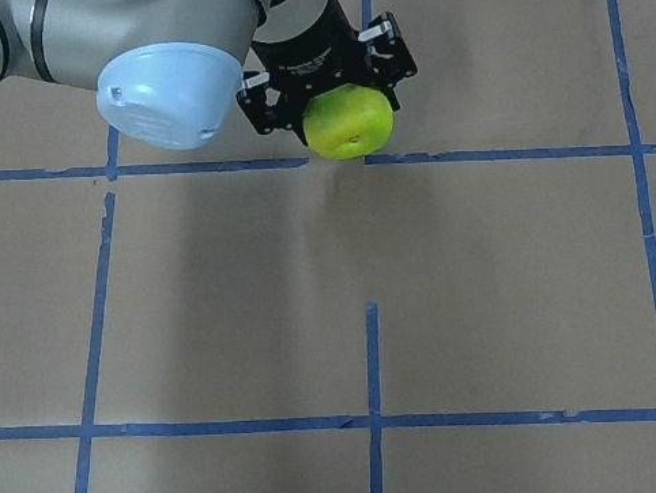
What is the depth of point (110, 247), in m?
0.862
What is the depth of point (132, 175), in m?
0.896
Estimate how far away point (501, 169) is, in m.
0.872
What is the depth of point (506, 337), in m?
0.807
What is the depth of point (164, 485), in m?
0.773
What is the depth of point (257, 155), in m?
0.897
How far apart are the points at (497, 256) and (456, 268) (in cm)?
3.8
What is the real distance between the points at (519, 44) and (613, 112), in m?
0.112
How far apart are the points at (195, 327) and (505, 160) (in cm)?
31.7
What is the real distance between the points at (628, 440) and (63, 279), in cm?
50.5
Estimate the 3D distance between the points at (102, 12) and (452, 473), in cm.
45.8
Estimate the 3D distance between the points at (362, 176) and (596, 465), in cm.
31.7
